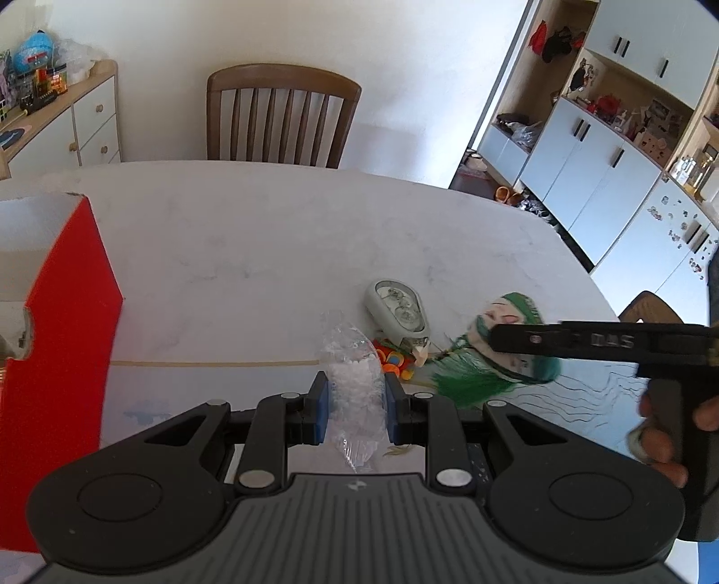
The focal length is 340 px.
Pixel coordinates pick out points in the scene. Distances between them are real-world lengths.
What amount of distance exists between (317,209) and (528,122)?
114.56 inches

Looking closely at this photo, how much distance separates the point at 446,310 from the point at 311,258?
144mm

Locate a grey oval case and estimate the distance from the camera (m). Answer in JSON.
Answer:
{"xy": [398, 309], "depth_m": 0.279}

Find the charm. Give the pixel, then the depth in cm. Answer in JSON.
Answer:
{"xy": [508, 314], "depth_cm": 21.6}

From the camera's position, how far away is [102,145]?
0.694 m

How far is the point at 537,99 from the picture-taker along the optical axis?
2296 mm

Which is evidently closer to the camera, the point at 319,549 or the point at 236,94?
the point at 319,549

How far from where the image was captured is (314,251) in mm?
336

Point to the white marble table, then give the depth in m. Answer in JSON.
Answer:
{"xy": [247, 251], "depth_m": 0.313}

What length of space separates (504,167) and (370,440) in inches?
114.55

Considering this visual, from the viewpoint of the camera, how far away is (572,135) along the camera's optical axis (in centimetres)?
176.9

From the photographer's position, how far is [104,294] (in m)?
0.197

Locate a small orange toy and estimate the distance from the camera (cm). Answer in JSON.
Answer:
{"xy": [396, 360], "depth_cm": 25.4}

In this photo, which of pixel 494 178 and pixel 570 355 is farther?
pixel 494 178

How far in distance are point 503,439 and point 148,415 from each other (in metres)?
0.220

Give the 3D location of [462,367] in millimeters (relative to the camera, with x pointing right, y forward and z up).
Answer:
(71, 216, -46)

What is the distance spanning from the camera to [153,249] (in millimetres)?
284

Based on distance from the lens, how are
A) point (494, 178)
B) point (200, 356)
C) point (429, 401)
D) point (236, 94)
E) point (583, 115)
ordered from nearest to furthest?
point (429, 401) < point (200, 356) < point (236, 94) < point (583, 115) < point (494, 178)

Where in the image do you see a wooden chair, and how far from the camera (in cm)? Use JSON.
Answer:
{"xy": [279, 121], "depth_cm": 92.3}

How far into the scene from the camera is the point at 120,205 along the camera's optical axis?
0.311 m

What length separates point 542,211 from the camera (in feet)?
7.291

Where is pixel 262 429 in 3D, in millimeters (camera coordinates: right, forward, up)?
(-24, 80, -34)
